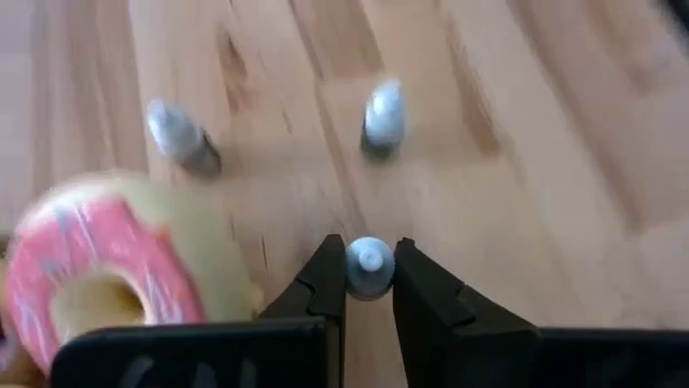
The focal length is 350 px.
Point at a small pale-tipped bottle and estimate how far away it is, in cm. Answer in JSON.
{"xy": [180, 136], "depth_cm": 13.8}
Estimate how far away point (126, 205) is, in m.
0.107
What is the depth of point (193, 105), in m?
0.182
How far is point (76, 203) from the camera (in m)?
0.106
